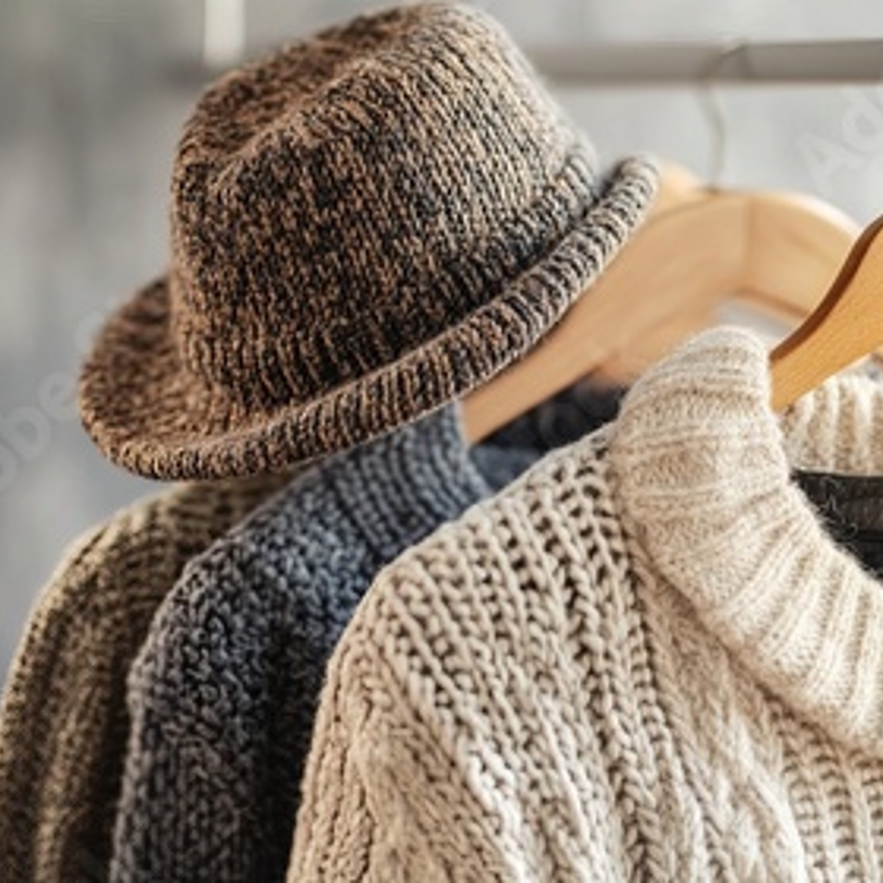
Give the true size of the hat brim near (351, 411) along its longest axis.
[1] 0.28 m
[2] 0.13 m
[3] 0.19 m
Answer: 1
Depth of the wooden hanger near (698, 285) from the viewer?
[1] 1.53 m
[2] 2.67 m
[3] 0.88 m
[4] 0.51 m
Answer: 1
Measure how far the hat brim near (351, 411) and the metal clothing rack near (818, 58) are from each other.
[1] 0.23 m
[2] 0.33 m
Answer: 2
